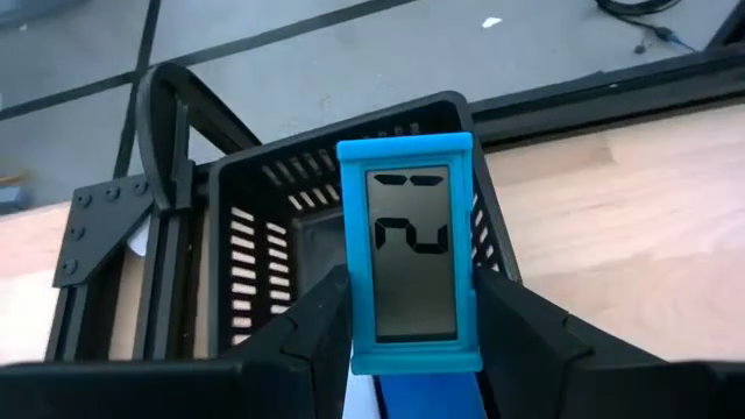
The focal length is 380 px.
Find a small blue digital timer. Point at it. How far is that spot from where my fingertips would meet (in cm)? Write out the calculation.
Where the fingertips would meet: pixel (410, 279), depth ≈ 11.0 cm
Small blue digital timer: pixel (408, 175), depth ≈ 9.9 cm
Forward = object depth − fingertip depth = 9.9 − 11.0 = -1.1 cm
Right of the fingertips ≈ -0.2 cm
Down from the fingertips ≈ -2.9 cm
Distance = √(forward² + right² + down²) = √((-1.1)² + (-0.2)² + (-2.9)²) = 3.1 cm
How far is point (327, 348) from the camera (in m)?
0.068
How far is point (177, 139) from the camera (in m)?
0.211
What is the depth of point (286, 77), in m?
1.428
